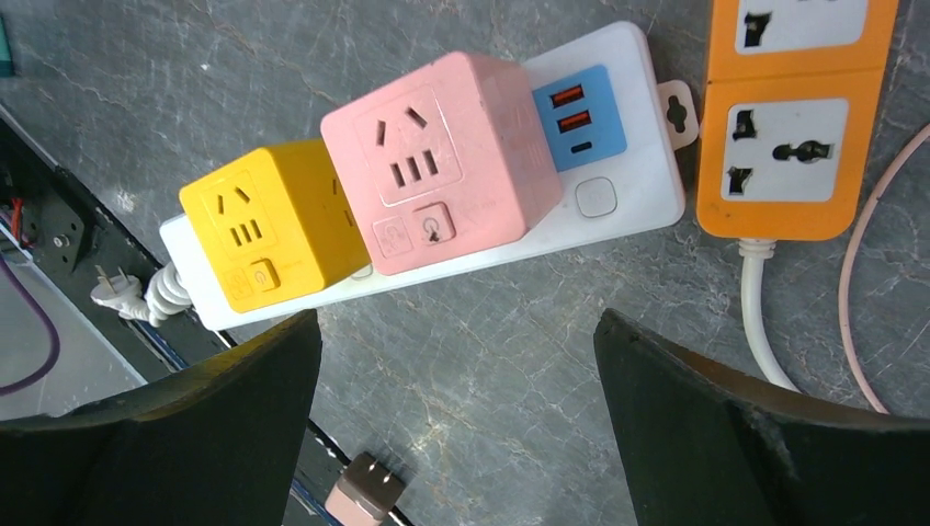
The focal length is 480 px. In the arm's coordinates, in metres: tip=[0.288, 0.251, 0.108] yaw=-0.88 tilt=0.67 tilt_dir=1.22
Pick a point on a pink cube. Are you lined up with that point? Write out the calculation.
Pink cube: at (437, 147)
Spot straight below the gripper: (518, 256)
Error right in the picture ≈ -0.011 m
Error up in the picture ≈ 0.052 m
Picture right, in the arm's axes = (cos(yaw), sin(yaw)) = (cos(-0.88), sin(-0.88)) = (0.637, -0.771)
Picture up, in the arm's axes = (-sin(yaw), cos(yaw)) = (0.771, 0.637)
Move = error right × picture right + error up × picture up = -0.011 × (0.637, -0.771) + 0.052 × (0.771, 0.637) = (0.033, 0.042) m
Goal = tip + move = (0.288, 0.251) + (0.033, 0.042) = (0.321, 0.293) m
Distance to move = √(0.033² + 0.042²) = 0.053 m
Lined up (within 0.02 m)? 0.053 ≥ 0.02, so no
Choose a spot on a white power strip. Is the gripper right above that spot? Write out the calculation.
White power strip: at (624, 192)
Spot straight below the gripper: (518, 256)
Error right in the picture ≈ 0.043 m
Error up in the picture ≈ 0.031 m
Picture right, in the arm's axes = (cos(yaw), sin(yaw)) = (cos(-0.88), sin(-0.88)) = (0.637, -0.771)
Picture up, in the arm's axes = (-sin(yaw), cos(yaw)) = (0.771, 0.637)
Move = error right × picture right + error up × picture up = 0.043 × (0.637, -0.771) + 0.031 × (0.771, 0.637) = (0.051, -0.013) m
Goal = tip + move = (0.288, 0.251) + (0.051, -0.013) = (0.339, 0.238) m
Distance to move = √(0.051² + (-0.013)²) = 0.053 m
Lined up (within 0.02 m)? 0.053 ≥ 0.02, so no
